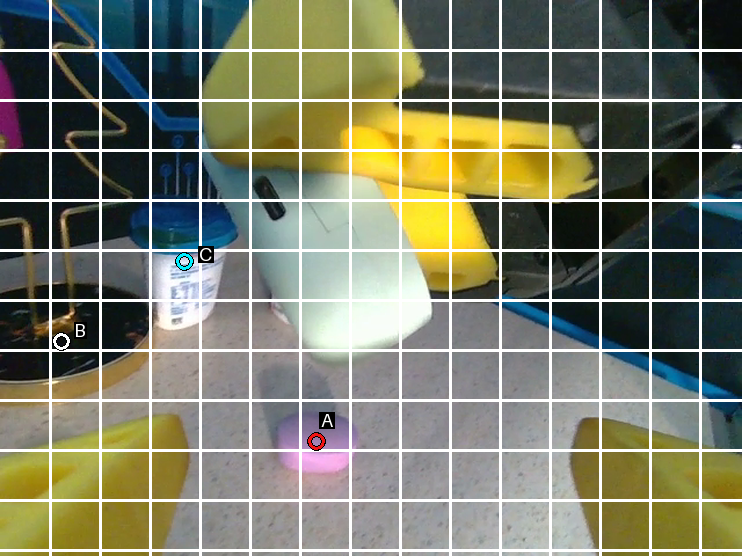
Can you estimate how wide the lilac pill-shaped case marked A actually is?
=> 5.7 cm, roughly.
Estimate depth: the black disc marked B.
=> The black disc marked B sits about 36.2 cm away.
